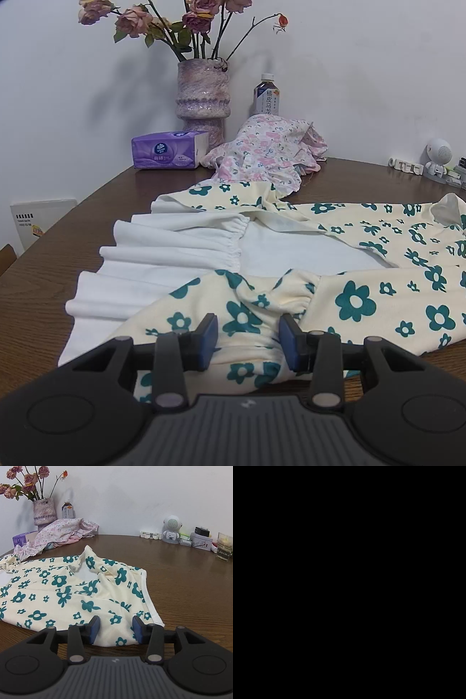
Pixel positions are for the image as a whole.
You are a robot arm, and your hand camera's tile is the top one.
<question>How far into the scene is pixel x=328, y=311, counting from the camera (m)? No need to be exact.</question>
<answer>Approx. 0.16 m</answer>
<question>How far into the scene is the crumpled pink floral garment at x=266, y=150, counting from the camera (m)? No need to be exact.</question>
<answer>Approx. 0.46 m</answer>
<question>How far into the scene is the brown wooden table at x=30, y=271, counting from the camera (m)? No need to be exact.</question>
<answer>Approx. 0.22 m</answer>
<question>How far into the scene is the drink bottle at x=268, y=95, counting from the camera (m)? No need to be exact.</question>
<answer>Approx. 0.58 m</answer>
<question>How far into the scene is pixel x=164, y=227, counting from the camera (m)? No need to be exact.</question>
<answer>Approx. 0.26 m</answer>
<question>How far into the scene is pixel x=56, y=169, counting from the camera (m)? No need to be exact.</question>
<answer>Approx. 0.78 m</answer>
